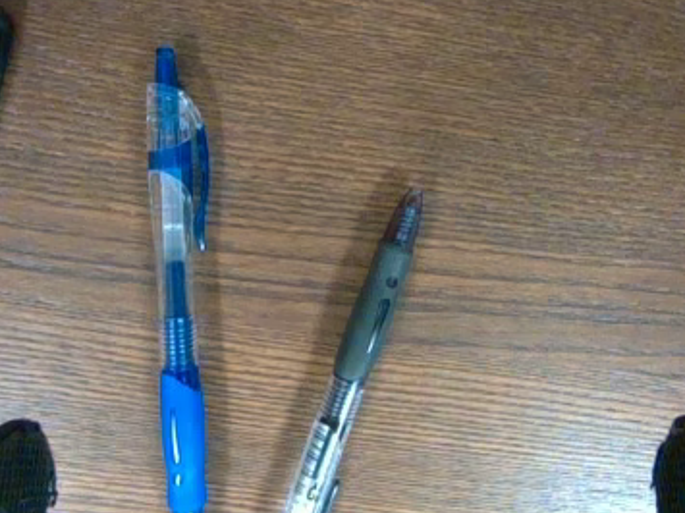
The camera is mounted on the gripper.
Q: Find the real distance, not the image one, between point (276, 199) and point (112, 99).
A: 5.3 cm.
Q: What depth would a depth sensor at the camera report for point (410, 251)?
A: 17.5 cm.
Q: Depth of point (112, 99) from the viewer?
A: 17.5 cm.
